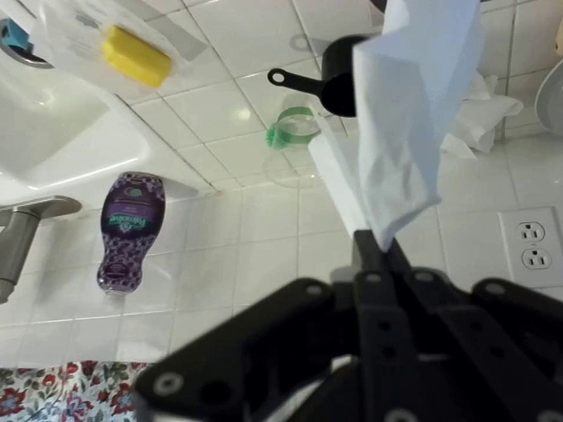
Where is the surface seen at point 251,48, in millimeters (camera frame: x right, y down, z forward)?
(-36, -195, 519)

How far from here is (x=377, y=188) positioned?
15.5 cm

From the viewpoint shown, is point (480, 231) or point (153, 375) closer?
point (153, 375)

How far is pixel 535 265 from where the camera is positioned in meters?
0.56

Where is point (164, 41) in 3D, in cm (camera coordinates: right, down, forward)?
(-13.2, -19.2, 49.5)

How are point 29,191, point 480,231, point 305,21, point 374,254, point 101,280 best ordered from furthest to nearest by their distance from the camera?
point 29,191 > point 101,280 > point 480,231 > point 305,21 > point 374,254

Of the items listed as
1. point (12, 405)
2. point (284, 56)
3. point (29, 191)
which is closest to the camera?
point (284, 56)

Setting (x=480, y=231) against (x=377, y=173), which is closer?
(x=377, y=173)

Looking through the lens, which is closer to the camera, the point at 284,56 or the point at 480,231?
the point at 284,56

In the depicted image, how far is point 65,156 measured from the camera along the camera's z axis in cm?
85.3

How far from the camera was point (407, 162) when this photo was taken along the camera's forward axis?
0.15 m

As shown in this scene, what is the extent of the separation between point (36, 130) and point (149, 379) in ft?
3.17

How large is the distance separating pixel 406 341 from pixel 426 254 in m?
0.56

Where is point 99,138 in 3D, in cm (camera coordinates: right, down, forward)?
(-34.1, -13.6, 82.5)

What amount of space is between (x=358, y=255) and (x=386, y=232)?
0.01 metres

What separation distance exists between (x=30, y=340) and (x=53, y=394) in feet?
0.56

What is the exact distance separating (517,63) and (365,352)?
1.824 ft

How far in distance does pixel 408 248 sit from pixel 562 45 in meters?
0.32

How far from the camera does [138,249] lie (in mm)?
722

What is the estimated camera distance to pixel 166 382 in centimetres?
8.7

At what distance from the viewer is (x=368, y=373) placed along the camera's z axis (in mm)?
80

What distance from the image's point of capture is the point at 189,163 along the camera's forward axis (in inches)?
29.16

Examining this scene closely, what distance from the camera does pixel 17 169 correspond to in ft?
2.84
